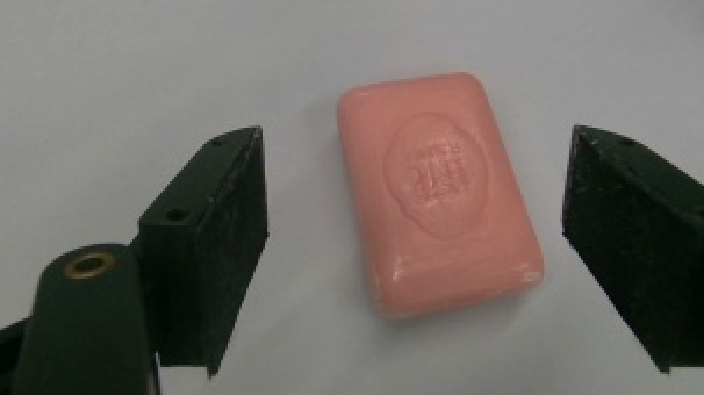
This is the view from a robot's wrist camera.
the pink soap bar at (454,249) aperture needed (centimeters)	5.2
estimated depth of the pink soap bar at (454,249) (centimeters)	15.3
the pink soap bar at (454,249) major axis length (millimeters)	76
